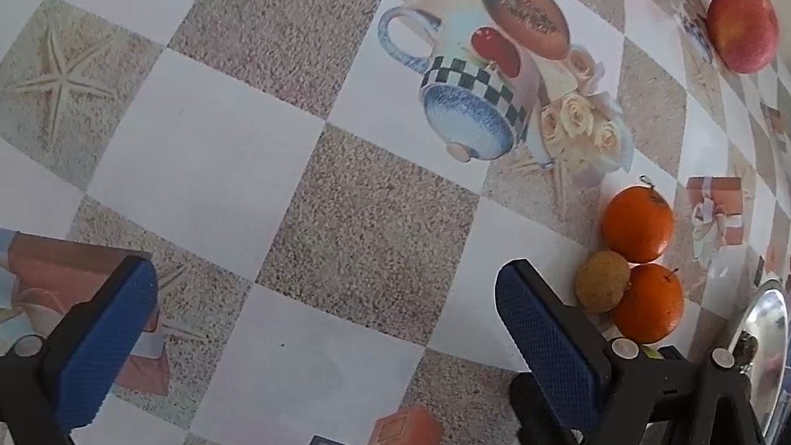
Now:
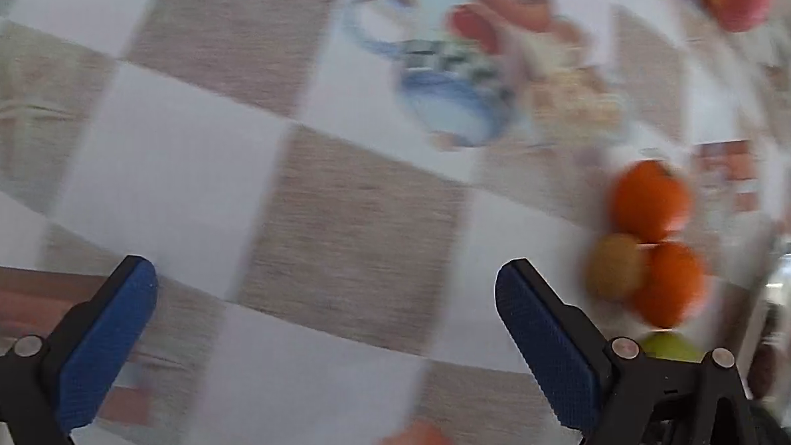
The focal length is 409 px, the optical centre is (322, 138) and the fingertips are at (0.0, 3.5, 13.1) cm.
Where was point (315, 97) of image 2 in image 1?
[347, 101]
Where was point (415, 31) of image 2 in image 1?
[440, 48]
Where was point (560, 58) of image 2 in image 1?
[570, 85]
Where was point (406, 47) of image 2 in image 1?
[431, 62]
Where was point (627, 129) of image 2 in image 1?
[626, 157]
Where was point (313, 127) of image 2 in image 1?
[343, 129]
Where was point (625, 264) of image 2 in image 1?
[611, 280]
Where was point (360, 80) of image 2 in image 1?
[388, 89]
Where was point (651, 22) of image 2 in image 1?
[659, 58]
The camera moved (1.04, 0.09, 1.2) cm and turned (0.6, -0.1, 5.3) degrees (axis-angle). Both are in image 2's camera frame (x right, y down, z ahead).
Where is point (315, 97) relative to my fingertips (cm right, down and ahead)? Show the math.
Match in image 1: (347, 101)
Lens distortion: small
Corrected for the turn = (347, 101) rotated by (-0.6, 0.1, -5.3) degrees = (344, 103)
Shift in x = 344 − 315 = 29 px
Pixels from centre = 344 − 322 = 22 px
Depth = (focal length × move right − pixels from centre × move ahead) / shift = (409 × 1.04 − 22 × 1.2) / 29 = (425.36 − 26.4) / 29 = 398.96 / 29 = 13.8 cm
Right of the camera = (x − centre x) × depth / focal length = (315 − 322) × 13.8 / 409 = -0.2 cm
Down from the camera = (y − centre y) × depth / focal length = (97 − 138) × 13.8 / 409 = -1.4 cm
From the fingertips = (right, down, depth) − fingertips = (-0.2, -1.4, 13.8) − (0.0, 3.5, 13.1) = (-0.2, -4.9, 0.7) cm
Between the fingers? no
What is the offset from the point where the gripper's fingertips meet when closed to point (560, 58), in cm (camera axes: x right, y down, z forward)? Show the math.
Match in image 1: (570, 85)
Lens distortion: too large to triangulate
Depth by eye ≈ 16.0 cm
Right of the camera ≈ 10.8 cm
Down from the camera ≈ -3.6 cm
From the fingertips = (right, down, depth) − fingertips = (10.8, -3.6, 16.0) − (0.0, 3.5, 13.1) = (10.8, -7.1, 2.9) cm
Between the fingers? no
